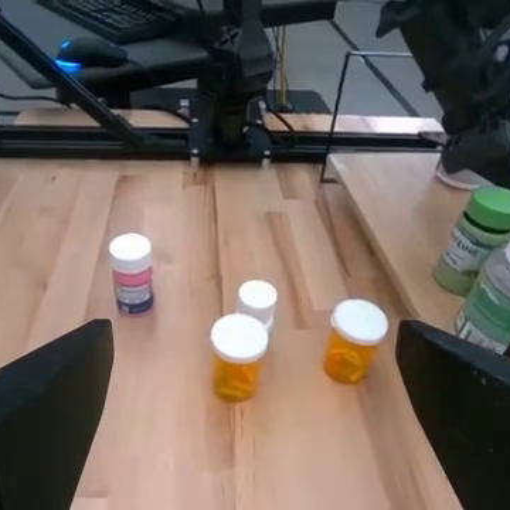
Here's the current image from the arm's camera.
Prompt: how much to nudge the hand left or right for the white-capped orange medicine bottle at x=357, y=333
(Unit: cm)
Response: right 10.2 cm

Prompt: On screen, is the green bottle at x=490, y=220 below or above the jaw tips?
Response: above

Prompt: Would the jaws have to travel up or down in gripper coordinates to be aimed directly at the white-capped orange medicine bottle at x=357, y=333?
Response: down

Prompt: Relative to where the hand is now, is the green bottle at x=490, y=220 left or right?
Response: right

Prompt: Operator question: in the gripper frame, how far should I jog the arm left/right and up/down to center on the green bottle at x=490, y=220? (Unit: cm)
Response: right 22.1 cm, then down 5.1 cm

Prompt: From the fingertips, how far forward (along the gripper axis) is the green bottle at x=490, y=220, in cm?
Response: approx. 28.1 cm

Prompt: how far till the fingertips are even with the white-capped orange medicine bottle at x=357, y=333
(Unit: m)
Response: approx. 0.231 m

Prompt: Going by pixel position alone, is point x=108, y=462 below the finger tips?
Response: yes

